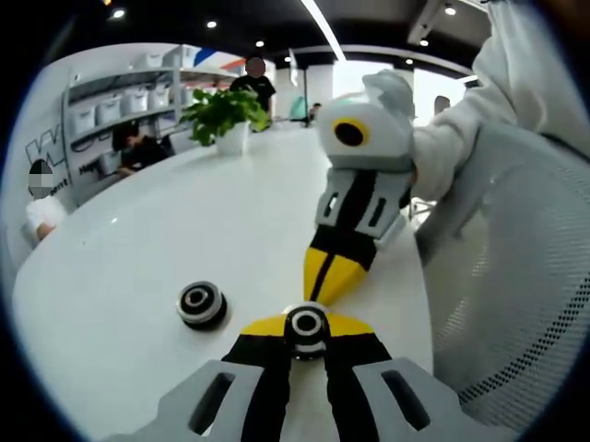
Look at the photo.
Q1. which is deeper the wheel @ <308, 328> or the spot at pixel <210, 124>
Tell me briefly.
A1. Probably the spot at pixel <210, 124>.

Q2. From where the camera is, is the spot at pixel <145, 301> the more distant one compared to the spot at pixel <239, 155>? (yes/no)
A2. No.

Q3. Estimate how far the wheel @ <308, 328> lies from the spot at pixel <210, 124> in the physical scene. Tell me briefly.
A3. Roughly 74.8 cm.

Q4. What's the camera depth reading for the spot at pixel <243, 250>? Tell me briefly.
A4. Estimated at 21.5 cm.

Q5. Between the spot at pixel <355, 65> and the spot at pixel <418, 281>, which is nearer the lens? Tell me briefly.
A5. Should be the spot at pixel <418, 281>.

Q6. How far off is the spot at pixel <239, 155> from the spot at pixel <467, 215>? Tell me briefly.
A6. 73.2 cm or so.

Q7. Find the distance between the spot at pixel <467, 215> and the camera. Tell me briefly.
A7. That's 16.7 cm.

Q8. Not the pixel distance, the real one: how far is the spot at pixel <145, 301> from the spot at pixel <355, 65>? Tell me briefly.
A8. The distance is about 551.3 cm.

